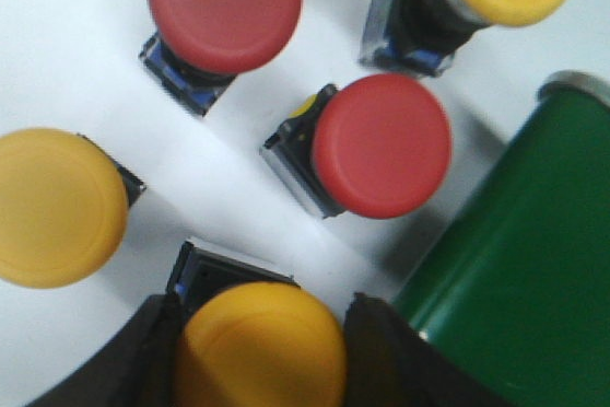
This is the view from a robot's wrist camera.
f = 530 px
<question>If the image were cropped to keep only x < width / 2, would the yellow button at 42,195 be cut out?</question>
<answer>no</answer>
<question>To set a block down between the red button at 383,140 and the yellow button at 42,195 in the image, which side of the yellow button at 42,195 should it go on, left or right?</question>
<answer>right</answer>
